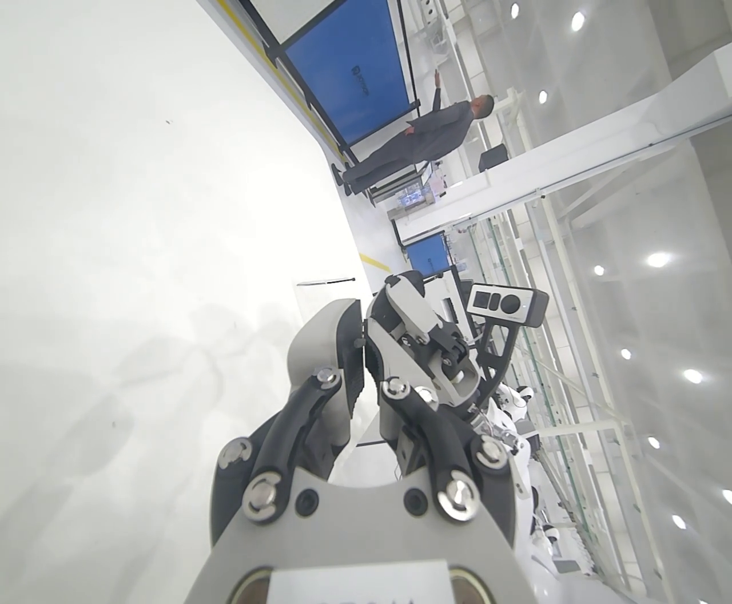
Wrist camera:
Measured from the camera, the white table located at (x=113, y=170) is 16.5 centimeters away.
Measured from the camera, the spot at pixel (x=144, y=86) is 20.3 centimeters away.
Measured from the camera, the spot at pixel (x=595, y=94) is 229.2 centimeters away.
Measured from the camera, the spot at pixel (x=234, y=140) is 30.1 centimeters away.
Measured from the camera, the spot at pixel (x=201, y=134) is 25.3 centimeters away.
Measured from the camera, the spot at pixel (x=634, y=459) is 316.8 centimeters away.
